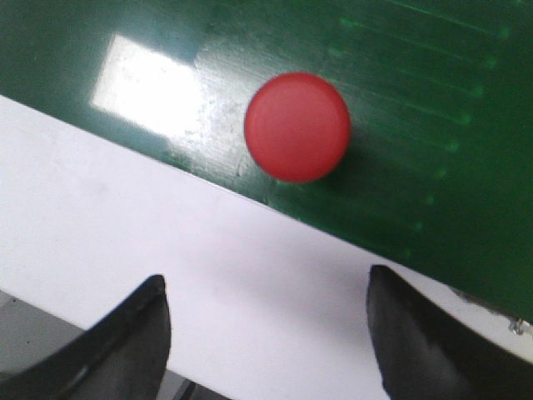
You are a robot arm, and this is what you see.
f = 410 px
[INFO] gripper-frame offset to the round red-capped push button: right by 0.005 m; up by 0.052 m; back by 0.002 m
